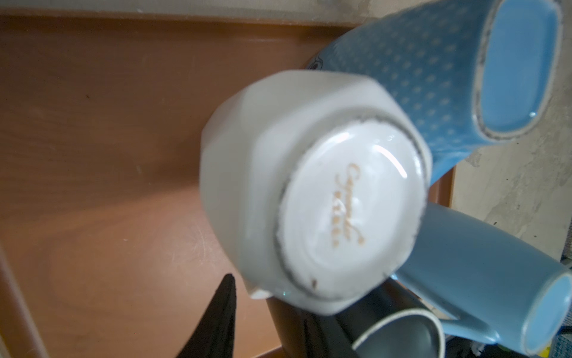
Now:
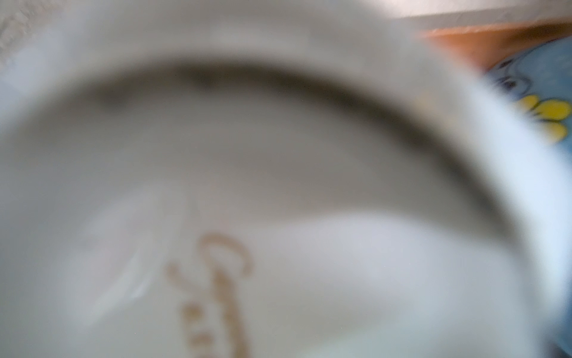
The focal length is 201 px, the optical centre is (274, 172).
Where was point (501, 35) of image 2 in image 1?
[313, 32]
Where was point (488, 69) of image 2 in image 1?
[311, 59]
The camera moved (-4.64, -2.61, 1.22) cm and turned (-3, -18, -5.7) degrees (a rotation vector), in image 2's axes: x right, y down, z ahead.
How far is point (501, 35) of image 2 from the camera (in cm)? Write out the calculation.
Match in image 1: (313, 32)
Lens distortion: small, but non-square pixels can throw off triangulation
Depth ~ 11.3 cm
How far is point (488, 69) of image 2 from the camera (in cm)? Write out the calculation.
Match in image 1: (311, 59)
Lens distortion: small, but non-square pixels can throw off triangulation
Depth ~ 12.0 cm
